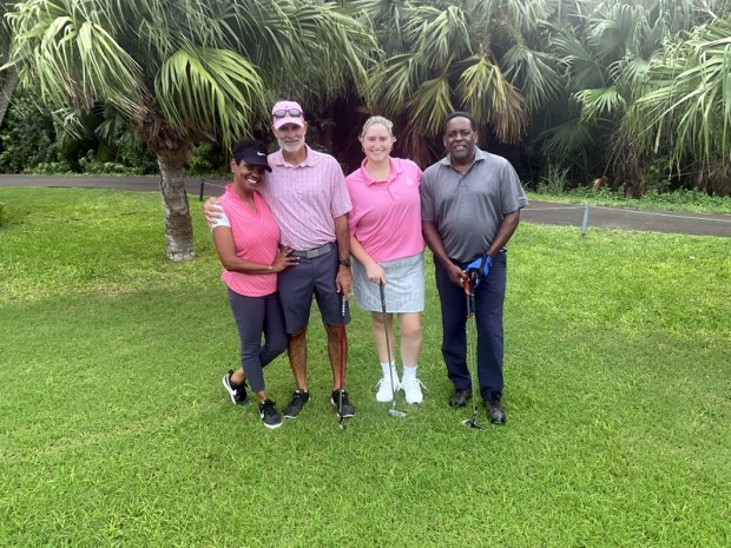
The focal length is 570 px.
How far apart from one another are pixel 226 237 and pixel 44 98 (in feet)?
11.5

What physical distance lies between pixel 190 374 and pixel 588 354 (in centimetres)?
302

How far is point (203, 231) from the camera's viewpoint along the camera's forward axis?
28.9 feet

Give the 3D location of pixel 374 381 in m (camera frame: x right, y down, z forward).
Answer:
(0.06, 0.76, 4.05)

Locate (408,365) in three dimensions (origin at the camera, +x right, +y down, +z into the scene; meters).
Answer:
(0.28, 0.59, 3.67)

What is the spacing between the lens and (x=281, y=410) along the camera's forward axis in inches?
143

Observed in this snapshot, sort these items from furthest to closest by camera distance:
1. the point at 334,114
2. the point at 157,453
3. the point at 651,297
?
1. the point at 334,114
2. the point at 651,297
3. the point at 157,453

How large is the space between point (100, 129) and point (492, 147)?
429 inches

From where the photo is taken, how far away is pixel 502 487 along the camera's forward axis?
282 cm

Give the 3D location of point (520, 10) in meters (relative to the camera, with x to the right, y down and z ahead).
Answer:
(2.61, -4.45, 9.59)

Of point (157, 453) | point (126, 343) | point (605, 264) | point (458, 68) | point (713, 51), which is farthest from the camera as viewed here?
point (458, 68)

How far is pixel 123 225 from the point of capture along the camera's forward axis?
369 inches

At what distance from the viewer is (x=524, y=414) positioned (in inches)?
138

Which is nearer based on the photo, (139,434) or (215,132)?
(139,434)

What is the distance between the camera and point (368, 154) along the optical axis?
3.17m

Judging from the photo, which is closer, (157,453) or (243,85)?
(157,453)

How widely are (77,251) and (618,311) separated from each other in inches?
263

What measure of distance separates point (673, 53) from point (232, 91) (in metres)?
3.59

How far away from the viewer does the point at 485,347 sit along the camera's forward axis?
344 cm

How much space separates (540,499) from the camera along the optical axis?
274 cm

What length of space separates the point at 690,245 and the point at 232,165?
262 inches

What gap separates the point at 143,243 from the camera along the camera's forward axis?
26.7ft

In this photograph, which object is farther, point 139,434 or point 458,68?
point 458,68
